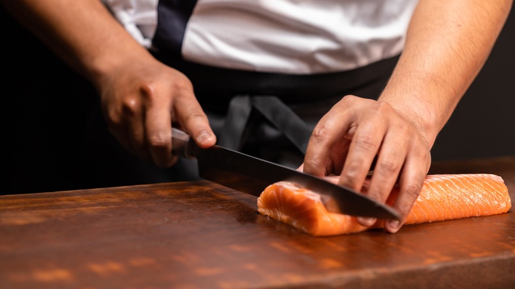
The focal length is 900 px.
**What's the span of the salmon fillet at [424, 209] along its longest direction?**
about 8.6 inches

**please estimate depth for the salmon fillet at [424, 209]**
about 30.6 inches

